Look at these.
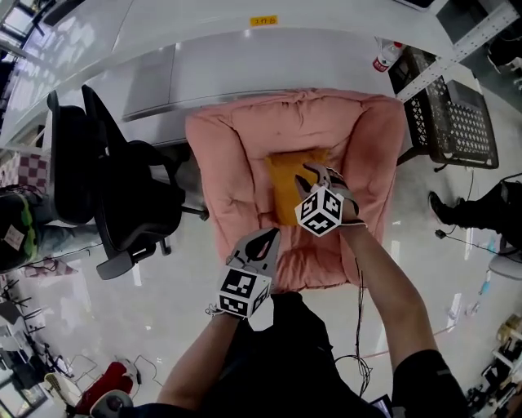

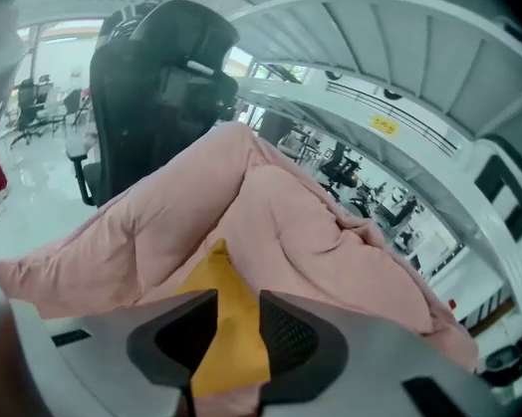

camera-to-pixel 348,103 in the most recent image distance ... 29.3 centimeters
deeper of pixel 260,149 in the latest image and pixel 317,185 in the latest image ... pixel 260,149 in the latest image
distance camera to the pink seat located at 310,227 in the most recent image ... 19.1 centimeters
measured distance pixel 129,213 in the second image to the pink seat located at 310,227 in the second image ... 30.3 centimeters
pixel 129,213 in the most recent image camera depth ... 21.5 centimeters
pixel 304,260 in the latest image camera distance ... 17.9 centimeters
